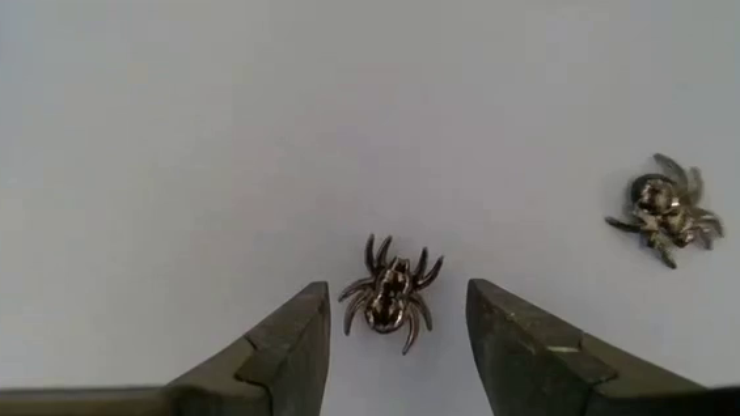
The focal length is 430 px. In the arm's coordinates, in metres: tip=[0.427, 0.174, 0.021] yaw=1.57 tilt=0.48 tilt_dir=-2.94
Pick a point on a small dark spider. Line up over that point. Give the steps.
Small dark spider: at (390, 305)
Where the gripper would land: (398, 304)
Gap right in the image ~ -0.002 m
Gap up in the image ~ 0.000 m
Image right, in the arm's axes = (cos(yaw), sin(yaw)) = (cos(1.57), sin(1.57)) = (0.001, 1.000)
Image up, in the arm's axes = (-sin(yaw), cos(yaw)) = (-1.000, 0.001)
Move = gap right * image right + gap up * image up = -0.002 * (0.001, 1.000) + 0.000 * (-1.000, 0.001) = (0.000, -0.002) m
Target = tip + move = (0.427, 0.174) + (0.000, -0.002) = (0.427, 0.172) m
Length of the move = sqrt(0.000**2 + (-0.002)**2) = 0.002 m
Lined up to begin with (within 0.02 m)? 0.002 < 0.02, so yes
